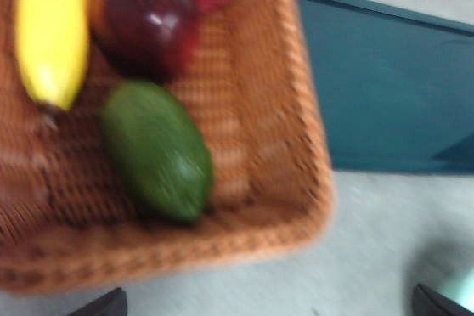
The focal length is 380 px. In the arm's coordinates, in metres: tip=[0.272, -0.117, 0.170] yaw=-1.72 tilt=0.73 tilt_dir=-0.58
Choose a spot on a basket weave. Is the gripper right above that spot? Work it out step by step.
Basket weave: pixel (70, 228)
Spot straight below the gripper: (194, 309)
Offset right in the image ≈ -0.079 m
Offset up in the image ≈ 0.046 m
Image right, in the arm's axes = (cos(yaw), sin(yaw)) = (cos(-1.72), sin(-1.72)) = (-0.149, -0.989)
Image up, in the arm's axes = (-sin(yaw), cos(yaw)) = (0.989, -0.149)
Move = offset right * image right + offset up * image up = -0.079 * (-0.149, -0.989) + 0.046 * (0.989, -0.149) = (0.057, 0.071) m
Goal = tip + move = (0.272, -0.117) + (0.057, 0.071) = (0.329, -0.046) m
Length of the move = sqrt(0.057^2 + 0.071^2) = 0.091 m
Lined up (within 0.02 m)? 0.091 >= 0.02, so no
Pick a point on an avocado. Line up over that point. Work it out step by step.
Avocado: pixel (155, 143)
Spot straight below the gripper: (194, 309)
Offset right in the image ≈ -0.037 m
Offset up in the image ≈ 0.086 m
Image right, in the arm's axes = (cos(yaw), sin(yaw)) = (cos(-1.72), sin(-1.72)) = (-0.149, -0.989)
Image up, in the arm's axes = (-sin(yaw), cos(yaw)) = (0.989, -0.149)
Move = offset right * image right + offset up * image up = -0.037 * (-0.149, -0.989) + 0.086 * (0.989, -0.149) = (0.091, 0.024) m
Goal = tip + move = (0.272, -0.117) + (0.091, 0.024) = (0.363, -0.093) m
Length of the move = sqrt(0.091^2 + 0.024^2) = 0.094 m
Already lined up (within 0.02 m)? 0.094 >= 0.02, so no
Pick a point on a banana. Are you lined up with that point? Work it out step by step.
Banana: pixel (53, 31)
Spot straight below the gripper: (194, 309)
Offset right in the image ≈ -0.097 m
Offset up in the image ≈ 0.148 m
Image right, in the arm's axes = (cos(yaw), sin(yaw)) = (cos(-1.72), sin(-1.72)) = (-0.149, -0.989)
Image up, in the arm's axes = (-sin(yaw), cos(yaw)) = (0.989, -0.149)
Move = offset right * image right + offset up * image up = -0.097 * (-0.149, -0.989) + 0.148 * (0.989, -0.149) = (0.161, 0.074) m
Goal = tip + move = (0.272, -0.117) + (0.161, 0.074) = (0.433, -0.043) m
Length of the move = sqrt(0.161^2 + 0.074^2) = 0.177 m
Lined up (within 0.02 m)? 0.177 >= 0.02, so no
